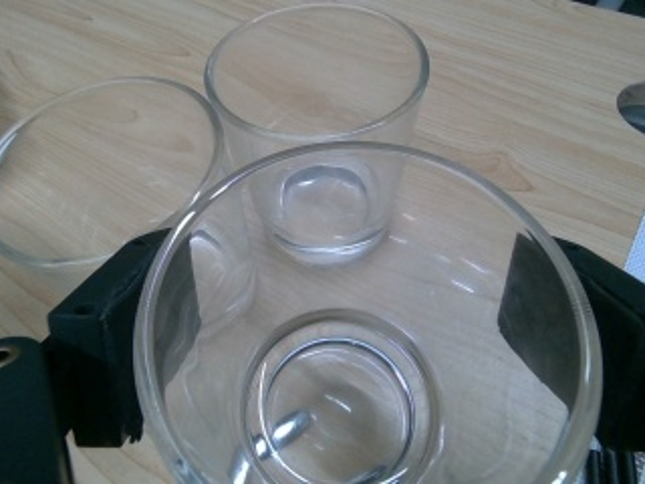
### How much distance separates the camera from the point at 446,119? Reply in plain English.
The depth at the point at 446,119 is 9.7 in.

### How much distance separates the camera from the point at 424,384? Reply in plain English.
The depth at the point at 424,384 is 5.5 in.

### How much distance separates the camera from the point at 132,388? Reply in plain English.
The depth at the point at 132,388 is 2.8 in.

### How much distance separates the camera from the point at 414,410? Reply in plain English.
The depth at the point at 414,410 is 5.4 in.

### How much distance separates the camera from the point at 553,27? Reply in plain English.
The depth at the point at 553,27 is 11.3 in.

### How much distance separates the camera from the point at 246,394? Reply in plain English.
The depth at the point at 246,394 is 5.4 in.

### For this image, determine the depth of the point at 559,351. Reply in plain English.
From the look of it, the point at 559,351 is 3.1 in from the camera.

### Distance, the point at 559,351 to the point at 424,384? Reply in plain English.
From the point at 559,351 to the point at 424,384 it is 2.6 in.

